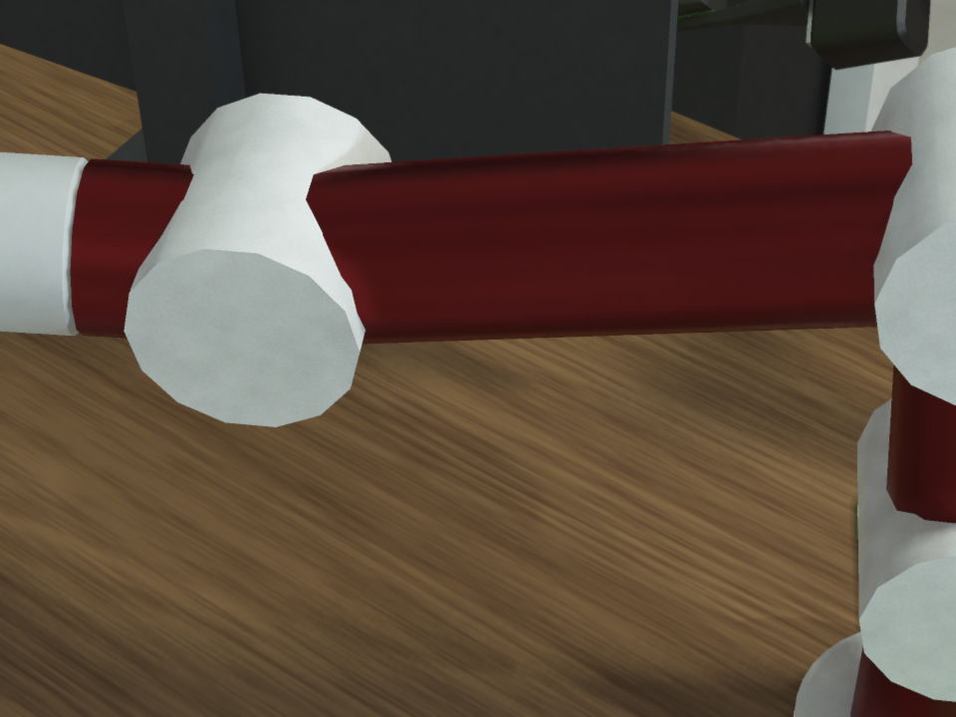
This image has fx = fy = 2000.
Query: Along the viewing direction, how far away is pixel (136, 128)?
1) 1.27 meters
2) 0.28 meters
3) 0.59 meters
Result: 1) 1.27 meters
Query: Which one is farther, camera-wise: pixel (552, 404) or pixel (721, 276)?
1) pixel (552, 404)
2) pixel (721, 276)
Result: 1) pixel (552, 404)
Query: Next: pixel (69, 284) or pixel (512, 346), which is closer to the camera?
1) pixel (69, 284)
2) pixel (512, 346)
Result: 1) pixel (69, 284)
